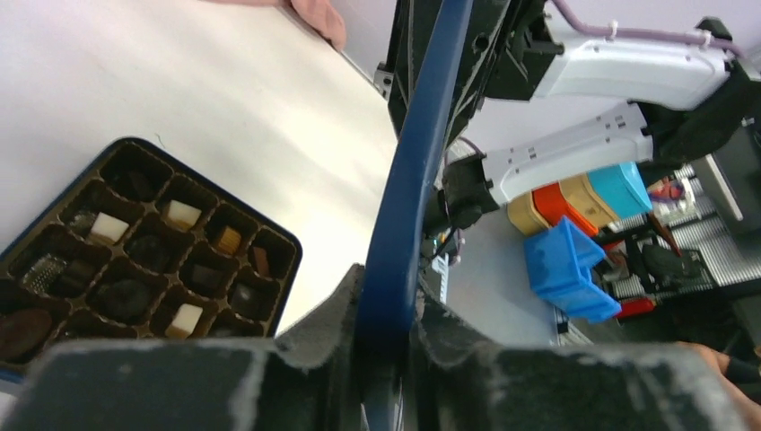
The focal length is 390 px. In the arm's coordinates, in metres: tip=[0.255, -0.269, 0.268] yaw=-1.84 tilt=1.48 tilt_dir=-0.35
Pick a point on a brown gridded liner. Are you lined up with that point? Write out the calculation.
Brown gridded liner: at (54, 242)
Going straight down, the gripper lands at: (171, 370)
Gap right in the picture ≈ -0.105 m
Gap up in the picture ≈ 0.063 m
Picture right, in the arm's axes = (cos(yaw), sin(yaw)) = (cos(-1.84), sin(-1.84)) = (-0.266, -0.964)
Picture up, in the arm's axes = (-sin(yaw), cos(yaw)) = (0.964, -0.266)
Move = gap right * picture right + gap up * picture up = -0.105 * (-0.266, -0.964) + 0.063 * (0.964, -0.266) = (0.089, 0.084) m
Target = tip + move = (0.255, -0.269) + (0.089, 0.084) = (0.344, -0.185) m
Distance to move = sqrt(0.089^2 + 0.084^2) = 0.122 m
Lined up (within 0.02 m)? 0.122 >= 0.02, so no
